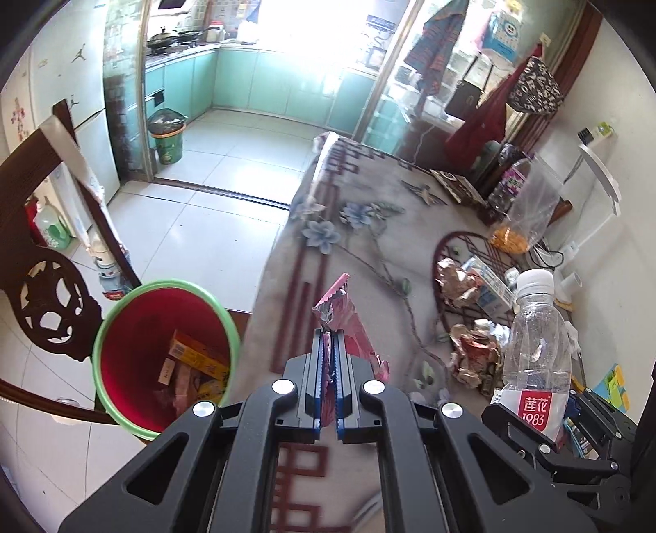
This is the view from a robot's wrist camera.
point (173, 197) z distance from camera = 1270mm
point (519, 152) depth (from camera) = 805mm
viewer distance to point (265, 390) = 75mm
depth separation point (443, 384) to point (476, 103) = 444mm
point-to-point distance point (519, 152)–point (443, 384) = 1134mm
